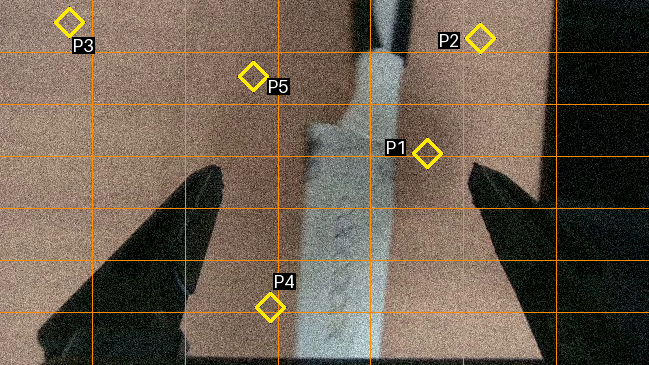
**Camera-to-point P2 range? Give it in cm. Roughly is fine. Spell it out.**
Twenty centimetres.

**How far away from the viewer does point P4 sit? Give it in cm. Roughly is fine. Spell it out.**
Eighteen centimetres.

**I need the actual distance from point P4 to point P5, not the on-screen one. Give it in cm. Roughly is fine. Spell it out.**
Thirteen centimetres.

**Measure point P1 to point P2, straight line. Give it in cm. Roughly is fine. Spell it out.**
Eight centimetres.

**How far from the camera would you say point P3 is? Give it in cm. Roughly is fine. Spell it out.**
Twenty centimetres.

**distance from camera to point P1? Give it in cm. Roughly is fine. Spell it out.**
Nineteen centimetres.

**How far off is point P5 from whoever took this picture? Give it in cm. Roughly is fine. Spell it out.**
Twenty centimetres.

